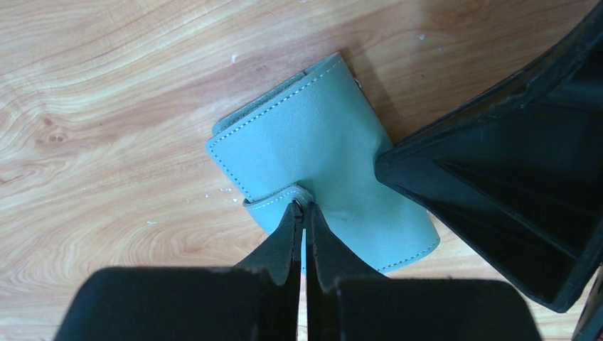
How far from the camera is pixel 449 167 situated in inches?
4.20

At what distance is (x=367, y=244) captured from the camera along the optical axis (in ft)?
0.516

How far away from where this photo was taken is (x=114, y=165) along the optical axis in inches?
7.44

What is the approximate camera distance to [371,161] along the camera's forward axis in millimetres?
142

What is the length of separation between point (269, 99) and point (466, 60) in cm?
8.5

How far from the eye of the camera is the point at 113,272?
3.3 cm

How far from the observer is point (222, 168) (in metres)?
0.156

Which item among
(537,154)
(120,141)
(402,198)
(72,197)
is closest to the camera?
(537,154)

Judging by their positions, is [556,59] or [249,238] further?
[249,238]

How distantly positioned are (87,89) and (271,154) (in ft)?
0.373

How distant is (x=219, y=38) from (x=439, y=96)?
102 millimetres

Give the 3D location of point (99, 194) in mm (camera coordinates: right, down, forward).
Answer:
(-138, 14, 203)

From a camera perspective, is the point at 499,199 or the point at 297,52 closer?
the point at 499,199

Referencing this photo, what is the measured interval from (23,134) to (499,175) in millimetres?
259

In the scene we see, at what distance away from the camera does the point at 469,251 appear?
167mm

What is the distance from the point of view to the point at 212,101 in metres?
0.156

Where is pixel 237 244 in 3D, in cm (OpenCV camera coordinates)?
(-4.5, 4.6, 19.9)

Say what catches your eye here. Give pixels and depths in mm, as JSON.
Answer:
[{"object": "grey-green wallet", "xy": [320, 156], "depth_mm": 143}]
